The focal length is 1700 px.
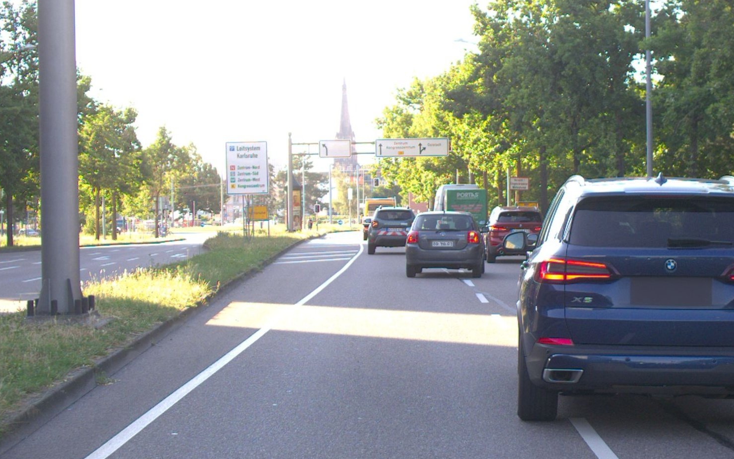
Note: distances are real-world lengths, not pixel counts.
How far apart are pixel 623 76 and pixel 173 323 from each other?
107 feet

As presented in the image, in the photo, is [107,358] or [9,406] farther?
[107,358]

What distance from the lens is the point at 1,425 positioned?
33.1ft

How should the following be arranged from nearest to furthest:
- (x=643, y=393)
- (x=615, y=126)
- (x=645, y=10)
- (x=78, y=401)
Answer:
(x=643, y=393) → (x=78, y=401) → (x=645, y=10) → (x=615, y=126)

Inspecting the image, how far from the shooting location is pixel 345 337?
2022 cm

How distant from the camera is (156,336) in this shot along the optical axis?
18.1 m

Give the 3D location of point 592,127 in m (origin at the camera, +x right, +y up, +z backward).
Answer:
(8.17, 3.68, -61.18)

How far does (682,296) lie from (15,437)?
13.6ft

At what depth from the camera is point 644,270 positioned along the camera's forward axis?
10518 millimetres

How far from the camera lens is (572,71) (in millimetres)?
51706

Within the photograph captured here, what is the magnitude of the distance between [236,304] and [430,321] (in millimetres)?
4913

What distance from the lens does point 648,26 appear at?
4971 cm

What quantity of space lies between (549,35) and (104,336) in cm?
4426

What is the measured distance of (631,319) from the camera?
34.3 feet

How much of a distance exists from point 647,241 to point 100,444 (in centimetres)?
375

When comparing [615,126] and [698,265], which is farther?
[615,126]

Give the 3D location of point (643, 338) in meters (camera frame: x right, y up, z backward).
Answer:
(1.72, -0.67, -10.56)

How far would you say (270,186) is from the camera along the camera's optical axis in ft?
211

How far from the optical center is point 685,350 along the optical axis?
10.5 m

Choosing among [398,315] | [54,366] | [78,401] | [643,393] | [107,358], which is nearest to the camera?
[643,393]

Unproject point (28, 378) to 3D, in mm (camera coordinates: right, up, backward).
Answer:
(-2543, -1115, -12831)

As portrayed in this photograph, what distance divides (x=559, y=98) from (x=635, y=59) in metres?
11.2

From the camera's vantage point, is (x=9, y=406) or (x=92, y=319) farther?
(x=92, y=319)
